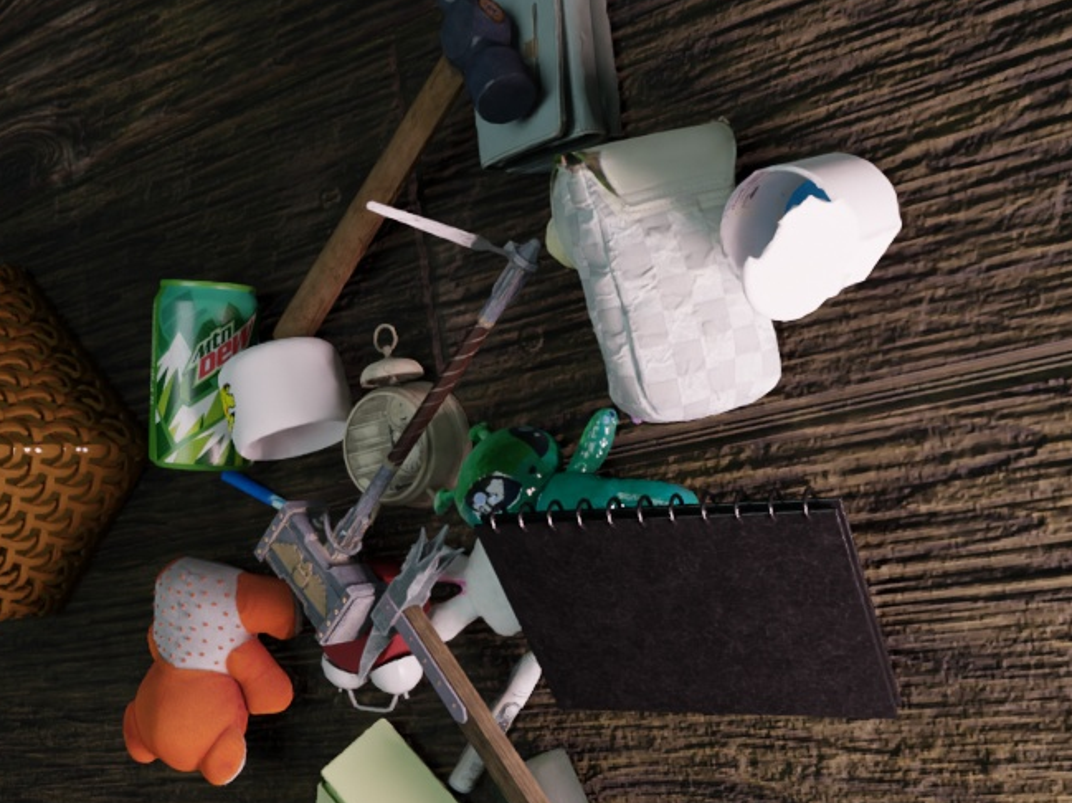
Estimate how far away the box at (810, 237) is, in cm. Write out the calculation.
Edge pixels: (731, 265), (893, 185)
Real size across the line of sight ~ 10.0 cm
Size in the image = sqrt((893 - 731)**2 + (265 - 185)**2) = 181 px
Focal length ~ 1520 px
Depth = focal length * real size / size in the image = 1520 * 10.0 / 181 = 84.0 cm
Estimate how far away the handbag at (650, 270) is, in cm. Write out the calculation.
Edge pixels: (629, 138), (689, 420)
Real size across the line of sight ~ 17.7 cm
Size in the image = sqrt((689 - 629)**2 + (420 - 138)**2) = 288 px
Depth = focal length * real size / size in the image = 1520 * 17.7 / 288 = 93.4 cm
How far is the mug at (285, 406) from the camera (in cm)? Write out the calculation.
Edge pixels: (225, 399), (350, 399)
Real size across the line of sight ~ 9.4 cm
Size in the image = 350 - 225 = 125 px
Depth = focal length * real size / size in the image = 1520 * 9.4 / 125 = 114.3 cm
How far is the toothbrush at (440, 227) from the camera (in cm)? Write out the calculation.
Edge pixels: (365, 207), (513, 252)
Real size across the line of sight ~ 9.9 cm
Size in the image = sqrt((513 - 365)**2 + (252 - 207)**2) = 155 px
Depth = focal length * real size / size in the image = 1520 * 9.9 / 155 = 97.1 cm
